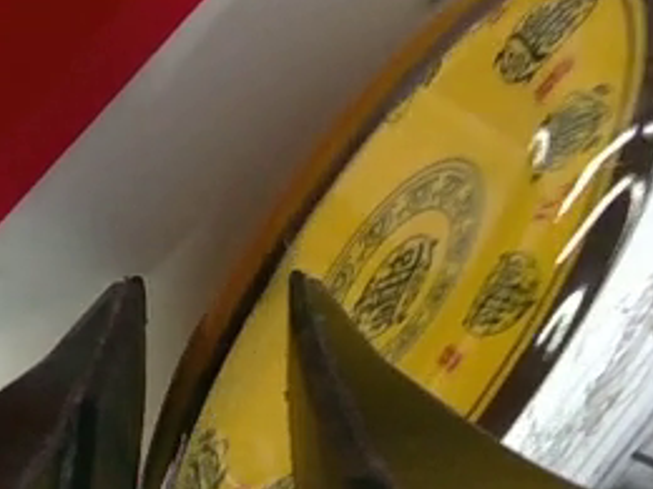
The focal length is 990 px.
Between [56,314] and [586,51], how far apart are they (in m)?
0.113

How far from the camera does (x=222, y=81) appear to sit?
147mm

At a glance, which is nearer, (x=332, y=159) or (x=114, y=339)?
(x=114, y=339)

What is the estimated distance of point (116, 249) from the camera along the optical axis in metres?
0.149

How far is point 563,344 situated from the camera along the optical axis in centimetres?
25.2

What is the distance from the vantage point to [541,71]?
19.0 centimetres

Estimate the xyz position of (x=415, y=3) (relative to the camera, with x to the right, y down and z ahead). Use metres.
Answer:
(0.015, -0.042, 0.169)

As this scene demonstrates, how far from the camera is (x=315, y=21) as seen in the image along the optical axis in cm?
15.4

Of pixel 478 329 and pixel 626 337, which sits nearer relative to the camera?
pixel 478 329

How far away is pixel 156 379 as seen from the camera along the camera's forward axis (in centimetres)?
16.9

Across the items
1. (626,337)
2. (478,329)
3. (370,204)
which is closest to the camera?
(370,204)

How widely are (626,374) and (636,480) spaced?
3.29 inches

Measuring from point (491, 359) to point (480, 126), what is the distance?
7.1cm

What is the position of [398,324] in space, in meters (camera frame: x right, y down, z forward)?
(0.014, 0.016, 0.207)

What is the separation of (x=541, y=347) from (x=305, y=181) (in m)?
0.121

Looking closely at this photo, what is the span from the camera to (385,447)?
3.35 inches

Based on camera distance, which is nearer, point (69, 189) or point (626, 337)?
point (69, 189)

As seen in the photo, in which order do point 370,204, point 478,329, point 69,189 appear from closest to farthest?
point 69,189 → point 370,204 → point 478,329

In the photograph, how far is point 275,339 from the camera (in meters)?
0.174

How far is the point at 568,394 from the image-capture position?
12.05 inches

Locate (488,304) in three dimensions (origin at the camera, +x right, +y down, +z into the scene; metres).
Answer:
(0.036, 0.013, 0.228)

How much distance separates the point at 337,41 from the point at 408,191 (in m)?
0.035

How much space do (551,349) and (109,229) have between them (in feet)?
0.453
